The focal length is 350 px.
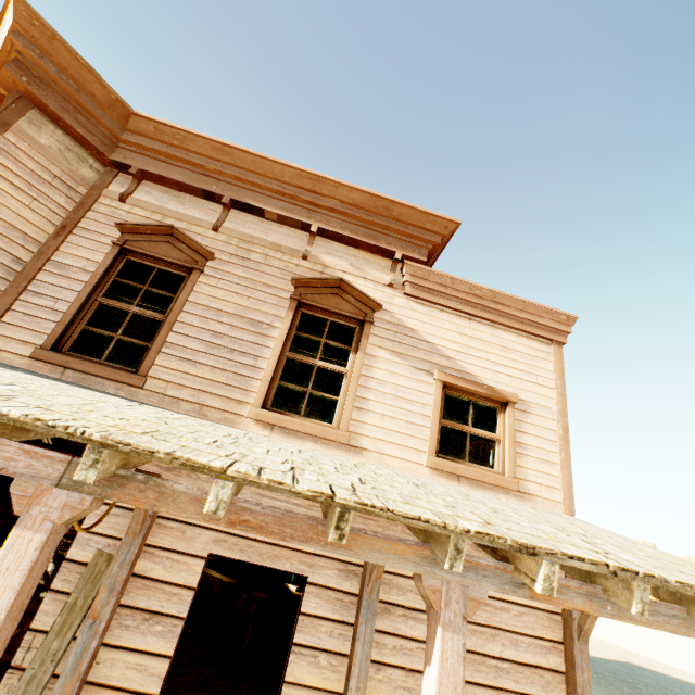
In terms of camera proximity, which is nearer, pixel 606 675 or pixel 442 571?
pixel 442 571

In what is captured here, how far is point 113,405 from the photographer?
3066 mm

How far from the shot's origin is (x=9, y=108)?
4461 mm

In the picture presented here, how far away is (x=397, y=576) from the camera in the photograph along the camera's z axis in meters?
3.87

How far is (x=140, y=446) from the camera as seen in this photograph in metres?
1.86

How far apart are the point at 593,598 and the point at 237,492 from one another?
2.46 m

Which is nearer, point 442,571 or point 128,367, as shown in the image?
point 442,571

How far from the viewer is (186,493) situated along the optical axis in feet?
6.86

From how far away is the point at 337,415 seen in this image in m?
4.60

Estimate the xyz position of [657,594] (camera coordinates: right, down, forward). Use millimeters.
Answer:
(2304, 1836, 2582)

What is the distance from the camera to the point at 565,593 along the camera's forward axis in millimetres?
2279

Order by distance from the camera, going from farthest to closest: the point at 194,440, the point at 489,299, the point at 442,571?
the point at 489,299 → the point at 194,440 → the point at 442,571

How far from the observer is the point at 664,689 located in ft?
52.7

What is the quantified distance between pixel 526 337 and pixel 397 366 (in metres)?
2.34

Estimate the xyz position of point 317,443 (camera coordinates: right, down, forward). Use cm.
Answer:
(-37, 119, 429)

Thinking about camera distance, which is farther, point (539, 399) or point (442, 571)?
point (539, 399)

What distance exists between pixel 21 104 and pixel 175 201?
6.68 ft

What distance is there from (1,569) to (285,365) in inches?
133

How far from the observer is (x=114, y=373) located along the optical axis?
4102 mm

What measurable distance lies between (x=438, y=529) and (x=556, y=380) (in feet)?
14.2

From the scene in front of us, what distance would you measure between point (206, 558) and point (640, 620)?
3.68 meters

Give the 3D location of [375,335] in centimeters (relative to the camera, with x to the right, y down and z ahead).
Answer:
(41, -18, 510)

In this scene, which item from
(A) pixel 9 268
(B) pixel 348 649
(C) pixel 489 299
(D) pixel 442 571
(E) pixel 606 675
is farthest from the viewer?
(E) pixel 606 675
